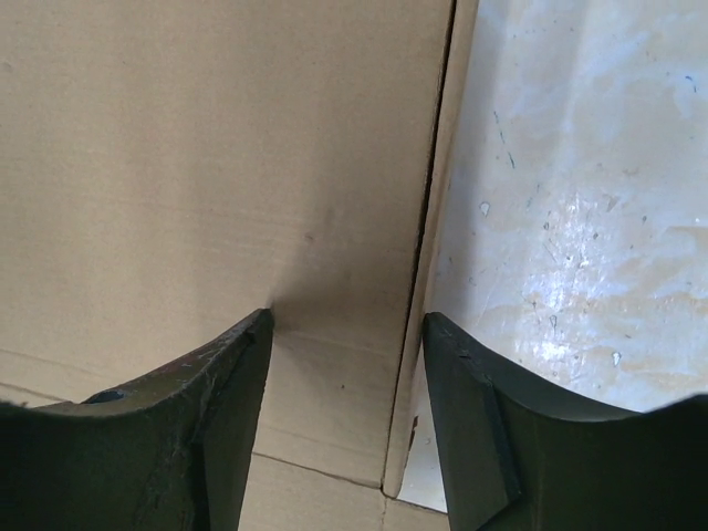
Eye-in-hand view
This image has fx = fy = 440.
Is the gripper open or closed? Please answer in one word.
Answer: Open
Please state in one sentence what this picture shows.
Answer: The picture shows two dark gripper fingers positioned over brown cardboard beside a pale, glossy, marked surface.
Compute the depth of point (602, 127) in camera coordinates. No need to be exact.
Answer: 17 centimetres
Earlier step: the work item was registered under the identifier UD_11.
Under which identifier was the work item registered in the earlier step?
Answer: Identifier UD_11
From where this photo was taken, how far away is the point near (200, 144)? No need to be exact.
Answer: 15 centimetres
In this picture, how far from the camera is point (94, 336)? No need to be exact.
Answer: 17 centimetres
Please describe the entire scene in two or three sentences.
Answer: A flat expanse of brown cardboard covers the left side of the view, with a narrow cardboard edge running along its right side. To the right lies a pale, shiny surface with scuffs, small specks and reflected light. Two dark fingers extend into the view from the bottom corners.
